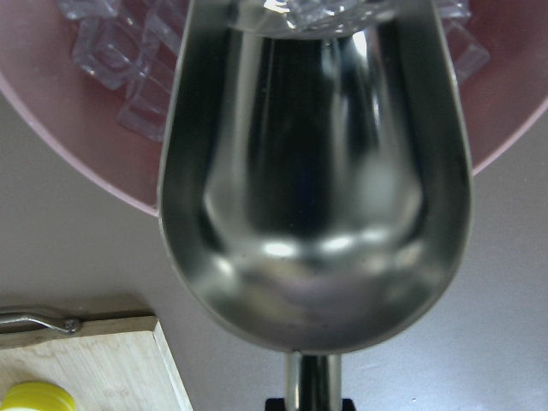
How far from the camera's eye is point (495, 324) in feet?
1.111

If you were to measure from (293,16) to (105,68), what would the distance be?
77 millimetres

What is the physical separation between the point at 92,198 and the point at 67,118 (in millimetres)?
130

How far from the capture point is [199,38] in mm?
139

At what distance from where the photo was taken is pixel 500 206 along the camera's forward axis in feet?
0.904

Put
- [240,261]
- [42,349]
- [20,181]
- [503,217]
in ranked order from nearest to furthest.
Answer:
1. [240,261]
2. [20,181]
3. [503,217]
4. [42,349]

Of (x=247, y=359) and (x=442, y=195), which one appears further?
(x=247, y=359)

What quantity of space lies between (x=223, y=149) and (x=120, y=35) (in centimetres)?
6.2

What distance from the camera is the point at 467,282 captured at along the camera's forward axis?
31.2 cm

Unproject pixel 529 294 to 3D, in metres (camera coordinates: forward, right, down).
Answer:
(0.321, 0.207, 0.073)

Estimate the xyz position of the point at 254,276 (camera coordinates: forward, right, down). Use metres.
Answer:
(0.144, -0.007, 0.026)

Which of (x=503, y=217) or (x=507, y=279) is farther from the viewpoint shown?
(x=507, y=279)

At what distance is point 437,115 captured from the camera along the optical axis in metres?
0.146

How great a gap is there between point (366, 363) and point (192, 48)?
31.8cm

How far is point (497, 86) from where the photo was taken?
0.526 feet

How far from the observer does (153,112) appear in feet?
0.555

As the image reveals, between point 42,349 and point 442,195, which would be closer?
point 442,195

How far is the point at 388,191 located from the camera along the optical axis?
0.152 m

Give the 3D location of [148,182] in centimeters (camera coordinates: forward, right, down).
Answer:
(15.6, -5.0, -0.8)

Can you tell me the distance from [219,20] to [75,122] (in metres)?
0.064

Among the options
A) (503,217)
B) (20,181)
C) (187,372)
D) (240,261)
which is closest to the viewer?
(240,261)

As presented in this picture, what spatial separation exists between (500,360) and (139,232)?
338 mm

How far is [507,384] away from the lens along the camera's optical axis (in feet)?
1.259
